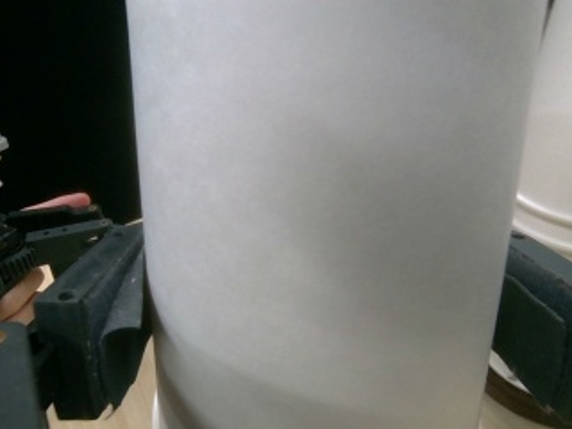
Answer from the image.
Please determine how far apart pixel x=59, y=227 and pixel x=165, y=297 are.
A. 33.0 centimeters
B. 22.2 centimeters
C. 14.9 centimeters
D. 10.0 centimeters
B. 22.2 centimeters
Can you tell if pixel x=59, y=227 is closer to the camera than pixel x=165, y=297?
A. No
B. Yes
A. No
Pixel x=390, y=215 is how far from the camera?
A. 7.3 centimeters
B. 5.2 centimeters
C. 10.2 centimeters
B. 5.2 centimeters
